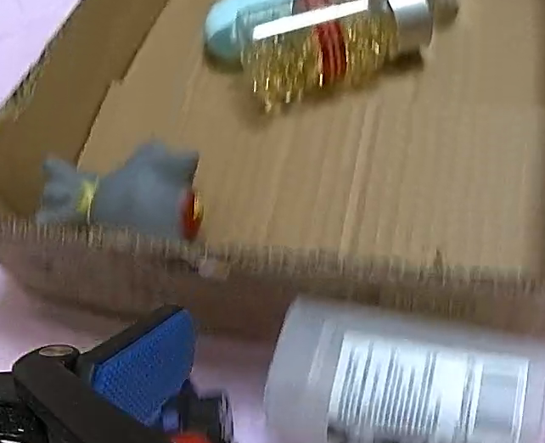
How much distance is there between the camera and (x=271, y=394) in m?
0.18

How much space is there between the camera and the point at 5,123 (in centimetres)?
27.1

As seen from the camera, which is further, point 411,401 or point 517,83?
point 517,83

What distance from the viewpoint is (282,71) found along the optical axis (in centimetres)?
30.1

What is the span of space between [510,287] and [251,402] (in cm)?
12.6

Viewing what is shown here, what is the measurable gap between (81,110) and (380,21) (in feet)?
0.53

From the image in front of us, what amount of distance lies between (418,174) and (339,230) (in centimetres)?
4.5

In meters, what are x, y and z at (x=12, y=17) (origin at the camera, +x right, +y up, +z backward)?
(-0.207, 0.150, -0.442)

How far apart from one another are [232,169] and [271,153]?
0.02m

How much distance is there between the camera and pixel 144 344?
116mm

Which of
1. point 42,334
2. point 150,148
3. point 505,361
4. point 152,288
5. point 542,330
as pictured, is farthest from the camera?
point 42,334

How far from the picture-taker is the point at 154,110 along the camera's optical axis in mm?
336

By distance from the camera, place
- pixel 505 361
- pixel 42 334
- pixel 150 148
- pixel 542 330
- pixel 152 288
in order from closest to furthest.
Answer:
pixel 505 361
pixel 542 330
pixel 152 288
pixel 150 148
pixel 42 334

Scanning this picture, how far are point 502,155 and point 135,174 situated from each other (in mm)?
163

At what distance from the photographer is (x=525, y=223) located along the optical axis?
0.25 meters

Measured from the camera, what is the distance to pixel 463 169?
275 millimetres

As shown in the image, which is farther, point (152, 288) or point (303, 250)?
point (303, 250)

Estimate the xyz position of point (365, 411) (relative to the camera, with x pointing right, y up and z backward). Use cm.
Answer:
(2.5, -5.4, -17.2)

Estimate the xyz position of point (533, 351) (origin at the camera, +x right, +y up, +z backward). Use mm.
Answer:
(75, -39, -171)

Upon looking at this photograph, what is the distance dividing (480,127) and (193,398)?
0.584ft

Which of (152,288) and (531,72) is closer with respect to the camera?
(152,288)

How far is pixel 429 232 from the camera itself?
0.860 ft

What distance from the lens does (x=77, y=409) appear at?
0.263ft
